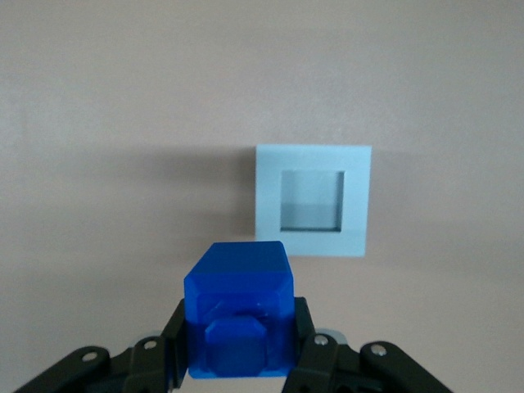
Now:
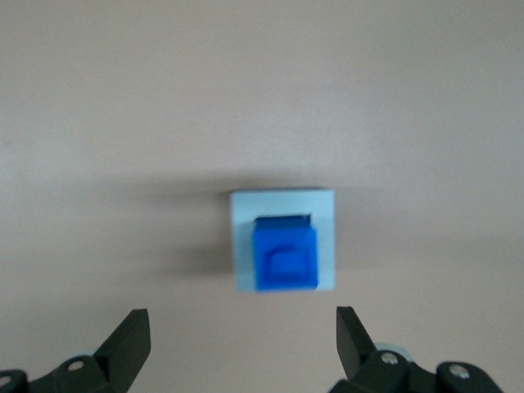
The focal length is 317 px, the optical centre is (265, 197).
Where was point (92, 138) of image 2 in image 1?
[107, 80]
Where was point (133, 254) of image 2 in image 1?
[145, 208]
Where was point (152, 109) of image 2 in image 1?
[174, 50]
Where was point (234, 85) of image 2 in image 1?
[266, 28]
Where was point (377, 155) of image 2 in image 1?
[418, 117]
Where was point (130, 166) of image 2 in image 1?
[147, 113]
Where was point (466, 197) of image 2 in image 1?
[512, 172]
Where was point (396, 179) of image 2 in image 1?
[436, 146]
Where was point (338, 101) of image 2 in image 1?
[380, 54]
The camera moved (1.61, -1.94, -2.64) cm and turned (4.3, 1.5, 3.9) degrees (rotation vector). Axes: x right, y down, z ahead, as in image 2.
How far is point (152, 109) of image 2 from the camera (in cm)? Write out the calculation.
In image 1: (174, 50)
Lens distortion: small
With the camera's turn undone = (174, 50) rotated by (-4.3, -1.5, -3.9) degrees = (159, 83)
Shift in y = 83 - 109 = -26 px
Pixels from centre = 83 - 197 = -114 px
Depth = (focal length × move down - pixels from centre × move ahead) / shift = (317 × (-1.94) - (-114) × (-2.64)) / (-26) = (-614.98 - 300.96) / (-26) = -915.94 / (-26) = 35.2 cm
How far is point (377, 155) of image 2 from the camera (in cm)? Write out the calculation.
In image 1: (418, 117)
Lens distortion: small
With the camera's turn undone = (418, 117) rotated by (-4.3, -1.5, -3.9) degrees = (401, 133)
Shift in x = 401 - 377 = 24 px
Pixels from centre = 401 - 265 = 136 px
Depth = (focal length × move right - pixels from centre × move ahead) / shift = (317 × 1.61 - 136 × (-2.64)) / 24 = (510.37 - (-359.04)) / 24 = 869.41 / 24 = 36.2 cm
